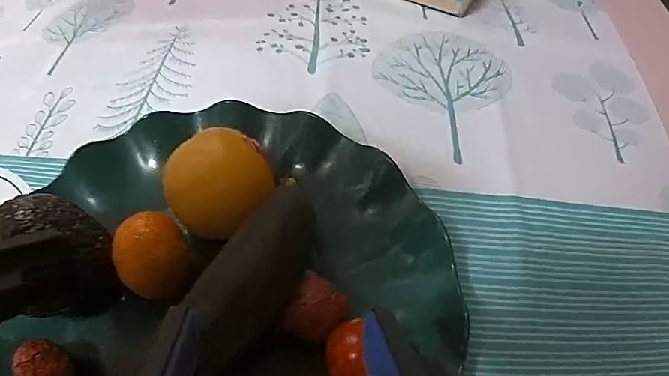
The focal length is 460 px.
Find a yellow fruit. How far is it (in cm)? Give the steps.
Location: (217, 178)
Opposite edges: (177, 217), (254, 141)
Size in the image = √((254 − 177)² + (217 − 141)²) = 108 px
Actual size ≈ 5.0 cm
Depth = focal length × actual size / size in the image = 460 × 5.0 / 108 = 21.3 cm
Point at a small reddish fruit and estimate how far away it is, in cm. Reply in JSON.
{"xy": [42, 368], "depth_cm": 17.5}
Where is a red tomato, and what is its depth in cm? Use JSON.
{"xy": [346, 361], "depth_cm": 16.3}
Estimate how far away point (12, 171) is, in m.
0.287
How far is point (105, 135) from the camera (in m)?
0.295
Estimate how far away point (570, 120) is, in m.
0.258
